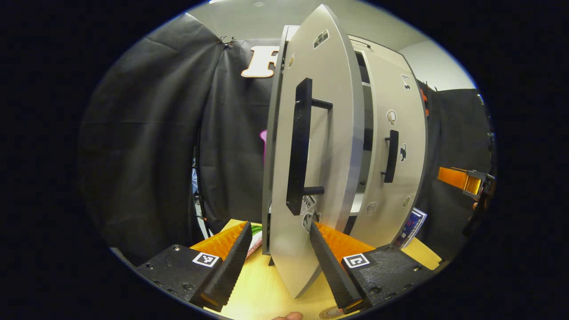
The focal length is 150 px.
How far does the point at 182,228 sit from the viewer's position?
501 millimetres

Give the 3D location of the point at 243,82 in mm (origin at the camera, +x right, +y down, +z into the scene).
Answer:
(-219, -489, 629)

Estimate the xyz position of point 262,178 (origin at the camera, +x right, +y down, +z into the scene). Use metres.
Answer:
(-0.114, 0.098, 0.724)

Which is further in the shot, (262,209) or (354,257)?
(262,209)

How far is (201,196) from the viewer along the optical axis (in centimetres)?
66.5

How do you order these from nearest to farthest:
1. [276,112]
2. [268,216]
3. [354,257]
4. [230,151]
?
[354,257] < [276,112] < [268,216] < [230,151]

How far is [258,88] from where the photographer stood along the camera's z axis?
0.631 meters

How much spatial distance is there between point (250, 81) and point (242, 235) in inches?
30.58

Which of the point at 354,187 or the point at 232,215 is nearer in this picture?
the point at 354,187

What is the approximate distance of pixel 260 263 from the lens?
1.358 feet

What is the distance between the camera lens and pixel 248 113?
0.664m

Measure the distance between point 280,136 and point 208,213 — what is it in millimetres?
721

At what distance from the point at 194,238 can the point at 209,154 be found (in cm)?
58.9

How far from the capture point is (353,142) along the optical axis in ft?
0.338

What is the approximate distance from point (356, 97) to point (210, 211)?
34.40 inches

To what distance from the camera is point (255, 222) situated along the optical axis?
0.786 metres

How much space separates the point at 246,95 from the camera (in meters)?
0.644
